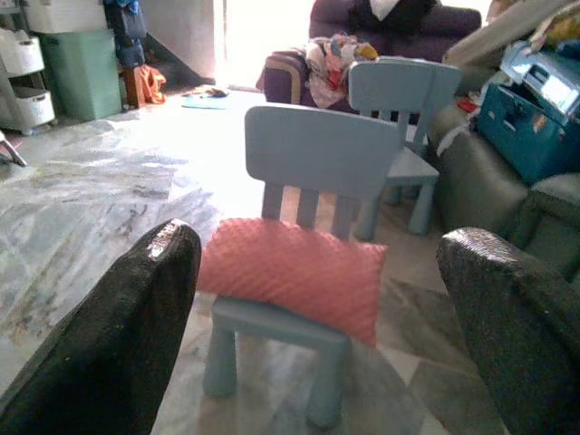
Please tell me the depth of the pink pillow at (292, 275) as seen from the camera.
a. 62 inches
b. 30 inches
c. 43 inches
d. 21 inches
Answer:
b.
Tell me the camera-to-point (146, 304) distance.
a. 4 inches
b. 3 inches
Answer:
b.
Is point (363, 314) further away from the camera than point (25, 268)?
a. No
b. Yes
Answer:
a.
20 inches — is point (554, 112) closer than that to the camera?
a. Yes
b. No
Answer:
b.
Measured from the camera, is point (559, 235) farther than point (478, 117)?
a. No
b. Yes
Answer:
a.
